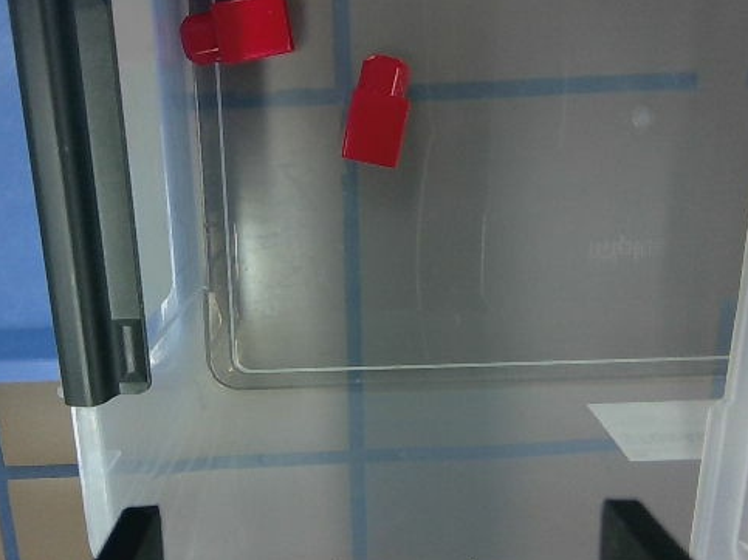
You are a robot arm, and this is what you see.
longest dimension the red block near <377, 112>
57 mm
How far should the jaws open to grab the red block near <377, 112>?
29 mm
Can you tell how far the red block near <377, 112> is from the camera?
379 mm
